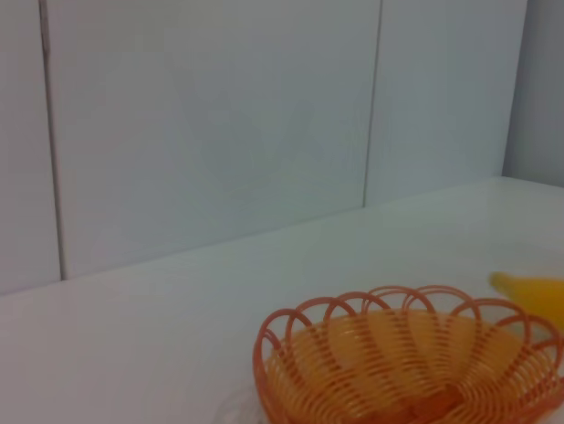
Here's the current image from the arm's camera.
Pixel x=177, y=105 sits 49 centimeters from the camera.
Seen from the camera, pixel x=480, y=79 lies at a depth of 83 centimeters.
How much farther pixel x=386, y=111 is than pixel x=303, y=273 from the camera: 20 centimeters.
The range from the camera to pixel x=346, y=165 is 67 centimeters.
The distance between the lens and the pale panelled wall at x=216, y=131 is 52 centimeters.
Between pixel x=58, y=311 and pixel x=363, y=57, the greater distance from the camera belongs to pixel x=363, y=57.
